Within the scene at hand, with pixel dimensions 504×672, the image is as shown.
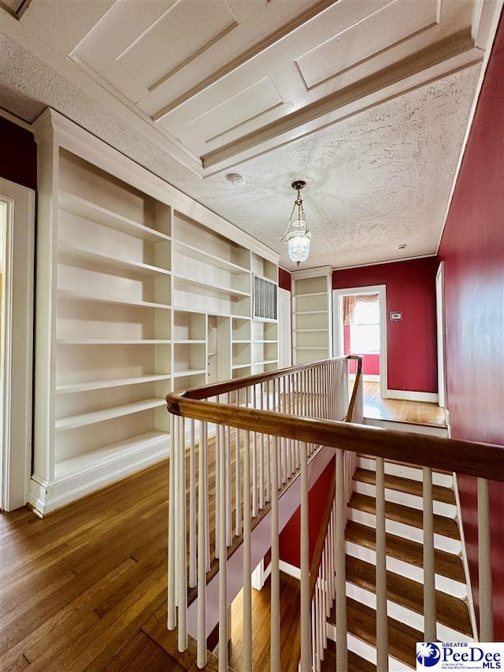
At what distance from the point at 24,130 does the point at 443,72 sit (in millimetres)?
2788

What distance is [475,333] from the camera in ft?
5.98

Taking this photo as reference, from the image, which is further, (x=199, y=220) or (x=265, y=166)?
(x=199, y=220)

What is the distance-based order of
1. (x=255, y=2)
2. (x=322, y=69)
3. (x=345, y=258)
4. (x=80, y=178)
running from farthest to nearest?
(x=345, y=258) → (x=80, y=178) → (x=322, y=69) → (x=255, y=2)

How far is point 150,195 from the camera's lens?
110 inches

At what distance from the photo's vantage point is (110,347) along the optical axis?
2.66m

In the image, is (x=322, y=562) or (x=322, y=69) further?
(x=322, y=562)

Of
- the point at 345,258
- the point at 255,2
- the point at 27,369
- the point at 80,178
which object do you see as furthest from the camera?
the point at 345,258

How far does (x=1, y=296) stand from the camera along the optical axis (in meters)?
2.11

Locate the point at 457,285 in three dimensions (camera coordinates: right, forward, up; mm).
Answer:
(1817, 2512, 445)

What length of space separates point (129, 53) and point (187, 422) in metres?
2.84

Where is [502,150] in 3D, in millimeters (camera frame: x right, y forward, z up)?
(1116, 1267, 827)

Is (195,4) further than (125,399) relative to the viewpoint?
No

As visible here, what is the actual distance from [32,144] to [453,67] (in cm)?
282

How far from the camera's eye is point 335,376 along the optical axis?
359 cm

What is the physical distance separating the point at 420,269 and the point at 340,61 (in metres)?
4.60

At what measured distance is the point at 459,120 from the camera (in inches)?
78.7

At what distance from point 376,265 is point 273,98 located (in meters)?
4.61

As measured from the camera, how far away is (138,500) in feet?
7.08

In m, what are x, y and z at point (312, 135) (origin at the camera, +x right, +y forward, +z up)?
(0.45, 2.15, 1.51)

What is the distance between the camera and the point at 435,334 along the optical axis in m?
5.22

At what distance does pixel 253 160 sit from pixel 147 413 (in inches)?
105

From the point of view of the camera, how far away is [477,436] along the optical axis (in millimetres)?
1841
